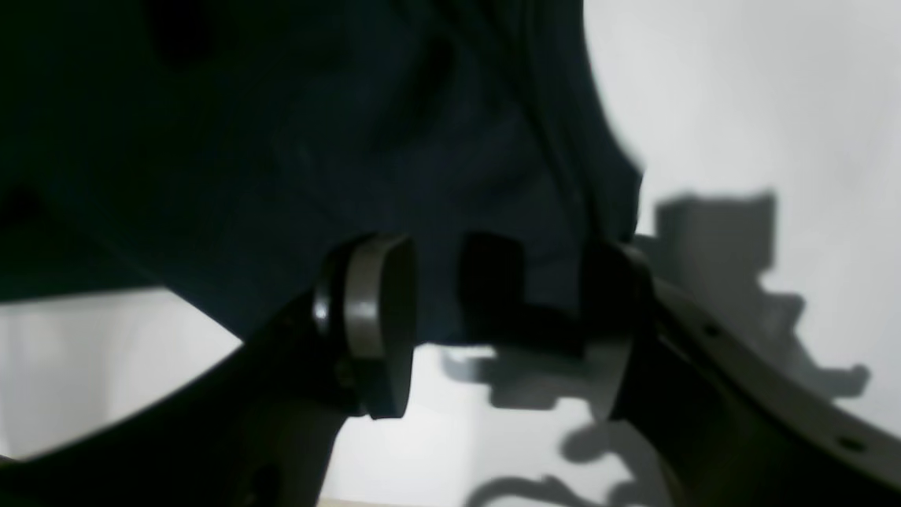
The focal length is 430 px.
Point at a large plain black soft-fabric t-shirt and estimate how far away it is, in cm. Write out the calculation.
Position in the image: (265, 128)
Edge pixels: (12, 170), (634, 170)
Apparent span = 634 - 12 = 622 px
Actual span: about 26.9 cm
Depth = focal length * actual span / apparent span = 430 * 26.9 / 622 = 18.6 cm
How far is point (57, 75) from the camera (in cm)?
17.9
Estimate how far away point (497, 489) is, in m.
0.216
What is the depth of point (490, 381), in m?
0.203
